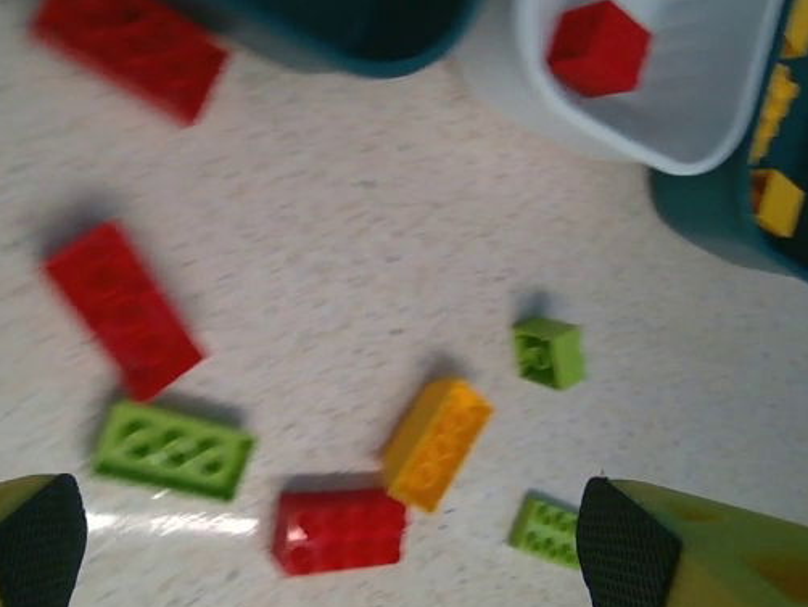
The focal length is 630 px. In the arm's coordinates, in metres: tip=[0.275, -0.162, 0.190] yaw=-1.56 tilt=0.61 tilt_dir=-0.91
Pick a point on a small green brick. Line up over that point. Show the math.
Small green brick: at (549, 345)
Where the gripper would land: (123, 328)
Error right in the image ≈ 0.218 m
Error up in the image ≈ -0.029 m
Image right, in the arm's axes = (cos(yaw), sin(yaw)) = (cos(-1.56), sin(-1.56)) = (0.011, -1.000)
Image up, in the arm's axes = (-sin(yaw), cos(yaw)) = (1.000, 0.011)
Move = error right × image right + error up × image up = 0.218 × (0.011, -1.000) + (-0.029) × (1.000, 0.011) = (-0.027, -0.218) m
Target = tip + move = (0.275, -0.162) + (-0.027, -0.218) = (0.248, -0.380) m
Length of the move = √((-0.027)² + (-0.218)²) = 0.220 m
Lined up to begin with (within 0.02 m)? 0.220 ≥ 0.02, so no
